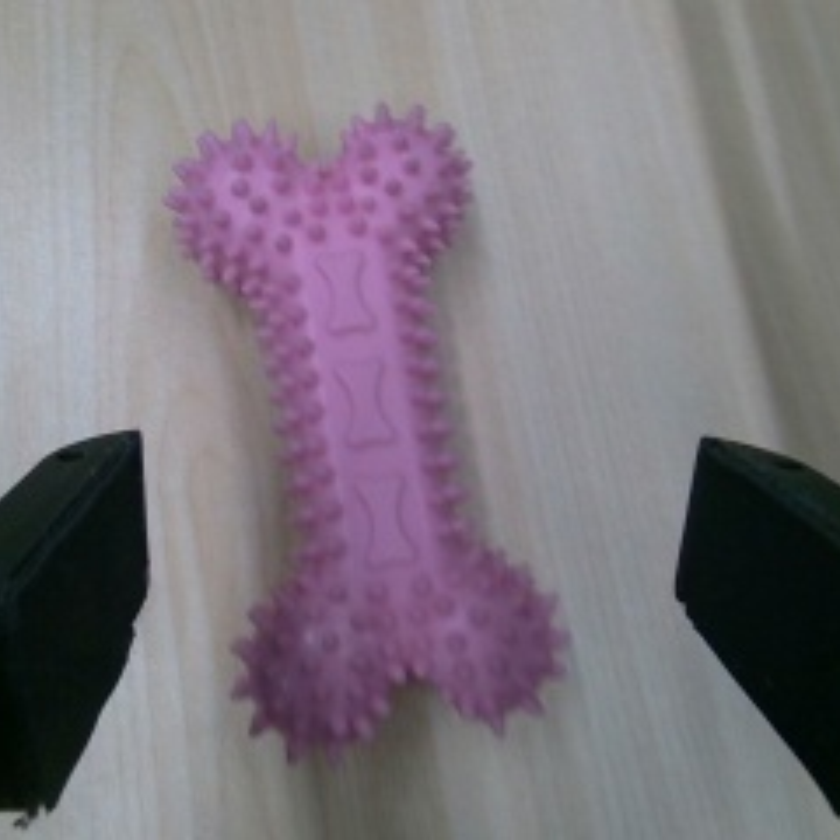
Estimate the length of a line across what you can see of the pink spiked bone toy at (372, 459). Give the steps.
Real span ≈ 9.2 cm
Endpoints: (332, 164), (402, 677)
Apparent span = √((402 - 332)² + (677 - 164)²) = 518 px
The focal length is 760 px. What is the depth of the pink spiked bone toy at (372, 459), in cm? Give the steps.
Distance from the camera = focal length · real span / apparent span = 760 · 9.2 / 518 = 13.5 cm
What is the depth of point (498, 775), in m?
0.150
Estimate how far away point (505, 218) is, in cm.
17.0
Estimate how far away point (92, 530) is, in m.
0.080
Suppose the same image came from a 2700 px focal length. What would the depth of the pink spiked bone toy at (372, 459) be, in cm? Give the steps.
Distance from the camera = focal length · real span / apparent span = 2700 · 9.2 / 518 = 48.0 cm
